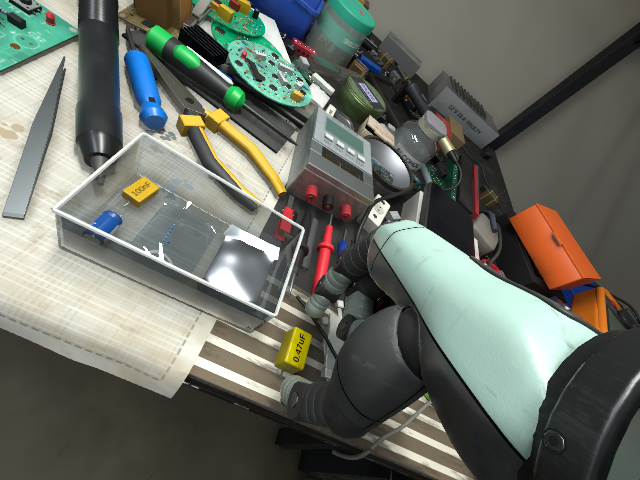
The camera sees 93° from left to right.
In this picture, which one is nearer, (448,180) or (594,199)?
(448,180)

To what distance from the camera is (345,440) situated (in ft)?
0.640

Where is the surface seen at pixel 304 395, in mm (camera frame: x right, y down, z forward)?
(-7, 71, 139)

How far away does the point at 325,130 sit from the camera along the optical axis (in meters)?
0.289

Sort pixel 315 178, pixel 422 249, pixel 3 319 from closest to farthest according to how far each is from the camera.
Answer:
pixel 422 249, pixel 3 319, pixel 315 178

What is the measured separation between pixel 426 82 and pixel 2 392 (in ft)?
3.778

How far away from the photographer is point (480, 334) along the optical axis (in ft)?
0.237

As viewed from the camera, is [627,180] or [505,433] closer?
[505,433]

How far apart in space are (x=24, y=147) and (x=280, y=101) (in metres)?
0.204

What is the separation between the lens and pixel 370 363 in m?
0.096

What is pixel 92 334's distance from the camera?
0.149 metres

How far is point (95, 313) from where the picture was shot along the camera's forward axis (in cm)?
15.3

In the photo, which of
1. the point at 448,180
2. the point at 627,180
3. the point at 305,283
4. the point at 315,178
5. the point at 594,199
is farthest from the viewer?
the point at 594,199

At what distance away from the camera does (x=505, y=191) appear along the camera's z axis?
0.680m

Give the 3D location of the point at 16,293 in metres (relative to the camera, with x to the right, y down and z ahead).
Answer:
(-0.141, 0.025, 0.141)

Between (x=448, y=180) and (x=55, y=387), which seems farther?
(x=55, y=387)

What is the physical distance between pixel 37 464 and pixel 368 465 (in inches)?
25.12

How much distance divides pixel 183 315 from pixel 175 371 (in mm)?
30

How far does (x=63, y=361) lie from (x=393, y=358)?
0.847 metres

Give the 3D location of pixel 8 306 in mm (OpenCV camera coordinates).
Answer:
(-144, 31, 139)

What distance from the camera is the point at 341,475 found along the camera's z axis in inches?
27.07

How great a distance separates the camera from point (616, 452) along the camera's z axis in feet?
0.150

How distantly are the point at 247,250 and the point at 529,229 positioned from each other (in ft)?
1.368
